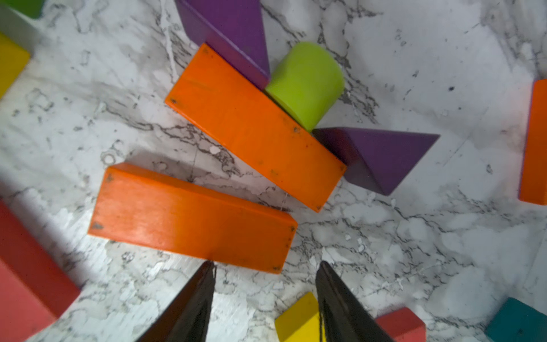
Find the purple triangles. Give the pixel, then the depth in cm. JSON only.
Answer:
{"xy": [382, 154], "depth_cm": 8.8}

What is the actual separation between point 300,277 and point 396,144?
9.0cm

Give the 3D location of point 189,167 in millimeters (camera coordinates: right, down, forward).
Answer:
(-39, 1, 98)

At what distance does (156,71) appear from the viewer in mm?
89

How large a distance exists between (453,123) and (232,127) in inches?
6.08

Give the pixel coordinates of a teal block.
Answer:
(518, 323)

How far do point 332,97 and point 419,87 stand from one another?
7.3cm

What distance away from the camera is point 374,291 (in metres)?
0.137

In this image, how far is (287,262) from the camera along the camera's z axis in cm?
11.8

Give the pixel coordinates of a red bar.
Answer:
(27, 267)

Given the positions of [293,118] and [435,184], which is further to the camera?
[435,184]

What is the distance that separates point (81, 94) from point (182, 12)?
0.057 metres

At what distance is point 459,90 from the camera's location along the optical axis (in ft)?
0.430

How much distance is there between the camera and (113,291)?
97mm

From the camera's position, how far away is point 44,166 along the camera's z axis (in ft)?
0.274

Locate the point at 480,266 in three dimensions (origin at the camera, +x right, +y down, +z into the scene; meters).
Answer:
(0.178, 0.078, 0.160)

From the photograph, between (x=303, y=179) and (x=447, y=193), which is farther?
(x=447, y=193)

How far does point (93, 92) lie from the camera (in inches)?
3.32

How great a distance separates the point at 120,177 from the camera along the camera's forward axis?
0.254ft

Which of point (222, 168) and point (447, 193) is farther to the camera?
point (447, 193)
